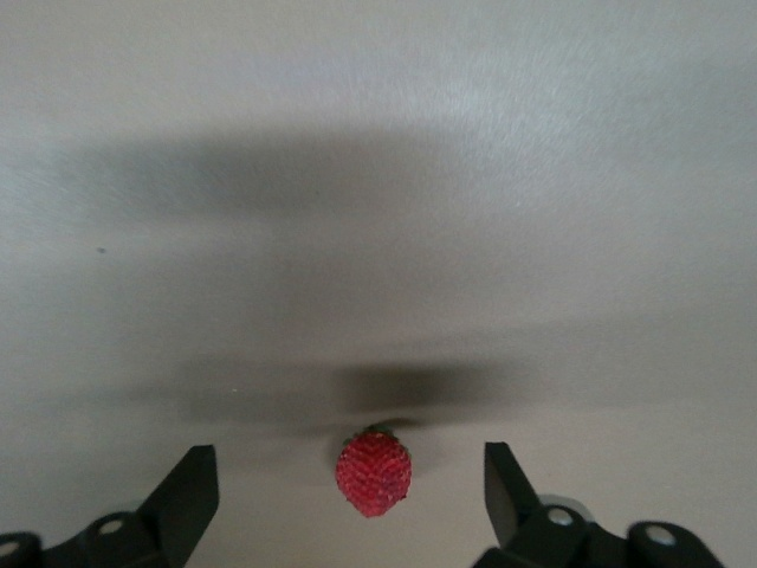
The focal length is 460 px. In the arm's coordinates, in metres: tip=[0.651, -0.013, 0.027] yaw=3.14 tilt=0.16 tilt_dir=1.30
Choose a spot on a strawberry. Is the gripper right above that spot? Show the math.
Strawberry: at (374, 468)
Where the gripper would land: (359, 399)
Offset right in the picture ≈ 0.007 m
Offset up in the picture ≈ -0.024 m
Picture right, in the arm's axes = (cos(yaw), sin(yaw)) = (cos(3.14), sin(3.14)) = (-1.000, 0.002)
Picture up, in the arm's axes = (-sin(yaw), cos(yaw)) = (-0.002, -1.000)
Move = offset right × picture right + offset up × picture up = 0.007 × (-1.000, 0.002) + (-0.024) × (-0.002, -1.000) = (-0.007, 0.024) m
Goal = tip + move = (0.651, -0.013) + (-0.007, 0.024) = (0.644, 0.011) m
Length of the move = √((-0.007)² + 0.024²) = 0.025 m
Lined up (within 0.02 m)? 0.025 ≥ 0.02, so no
